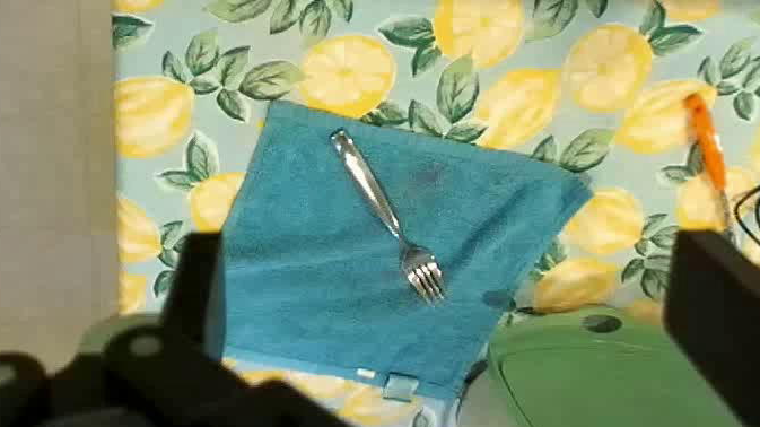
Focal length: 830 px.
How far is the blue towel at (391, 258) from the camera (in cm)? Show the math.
Physical size ≈ 29.2 cm
Opposite edges: (226, 221), (518, 287)
Size in the image = sqrt((518 - 226)^2 + (287 - 221)^2) = 299 px
Depth = focal length * physical size / size in the image = 830 * 29.2 / 299 = 81.1 cm
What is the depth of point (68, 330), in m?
1.74
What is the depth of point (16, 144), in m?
1.51
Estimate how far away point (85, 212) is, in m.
1.60
